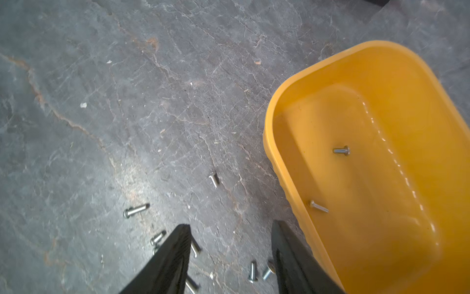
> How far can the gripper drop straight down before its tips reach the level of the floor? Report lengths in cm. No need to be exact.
10 cm.
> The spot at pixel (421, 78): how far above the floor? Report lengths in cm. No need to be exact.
6 cm.
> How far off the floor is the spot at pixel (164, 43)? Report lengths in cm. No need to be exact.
0 cm.
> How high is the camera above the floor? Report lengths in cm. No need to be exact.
20 cm.
